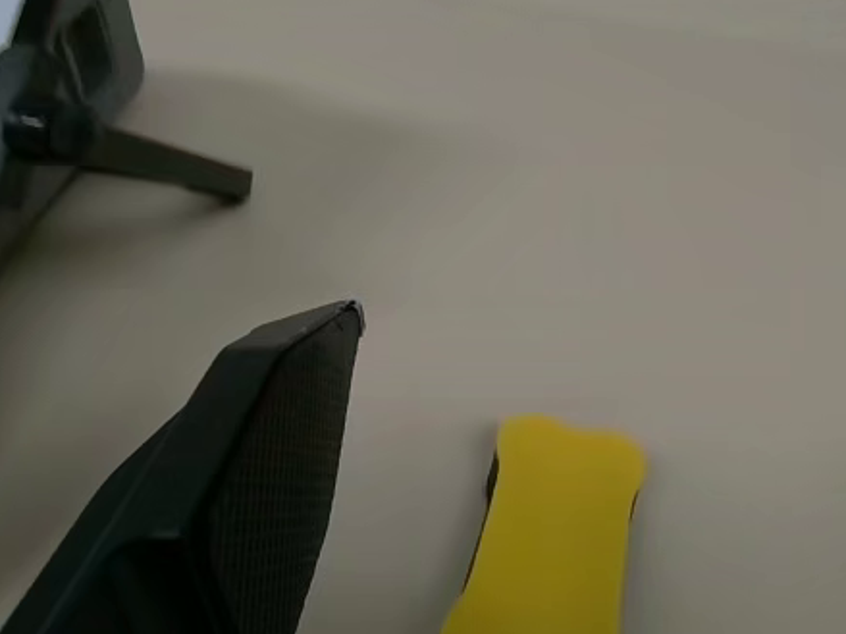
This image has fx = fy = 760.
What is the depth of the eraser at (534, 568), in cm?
17.5
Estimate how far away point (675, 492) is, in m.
0.203
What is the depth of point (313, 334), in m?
0.086
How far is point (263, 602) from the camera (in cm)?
6.9
